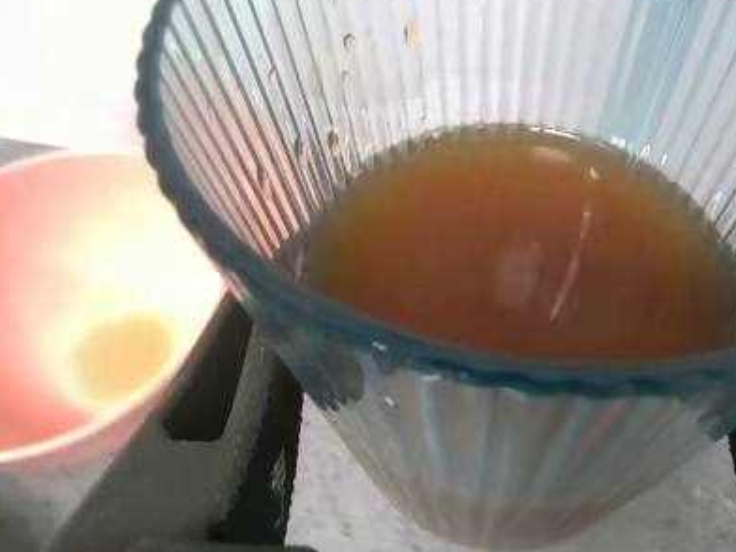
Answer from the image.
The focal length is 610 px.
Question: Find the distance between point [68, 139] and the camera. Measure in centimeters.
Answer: 40.2 centimeters

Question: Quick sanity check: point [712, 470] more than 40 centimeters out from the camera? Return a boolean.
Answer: False

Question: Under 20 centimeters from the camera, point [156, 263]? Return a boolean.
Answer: False

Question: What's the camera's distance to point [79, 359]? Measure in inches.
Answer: 12.6 inches

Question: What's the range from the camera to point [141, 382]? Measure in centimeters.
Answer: 30.9 centimeters

